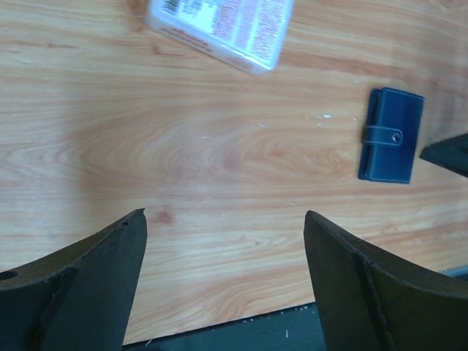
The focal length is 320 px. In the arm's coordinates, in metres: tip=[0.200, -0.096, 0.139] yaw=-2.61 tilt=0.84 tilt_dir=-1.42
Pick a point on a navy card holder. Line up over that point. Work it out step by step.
Navy card holder: at (395, 105)
Spot straight below the gripper: (163, 180)
Gap right in the picture ≈ 0.254 m
Gap up in the picture ≈ 0.076 m
Picture right, in the arm's axes = (cos(yaw), sin(yaw)) = (cos(-2.61), sin(-2.61)) = (-0.862, -0.507)
Picture up, in the arm's axes = (-sin(yaw), cos(yaw)) = (0.507, -0.862)
Move = gap right * picture right + gap up * picture up = 0.254 * (-0.862, -0.507) + 0.076 * (0.507, -0.862) = (-0.180, -0.194) m
New position = tip + move = (0.200, -0.096) + (-0.180, -0.194) = (0.020, -0.290) m
Distance to move = sqrt((-0.180)^2 + (-0.194)^2) = 0.265 m
Lined up before the move (within 0.02 m)? 0.265 >= 0.02, so no
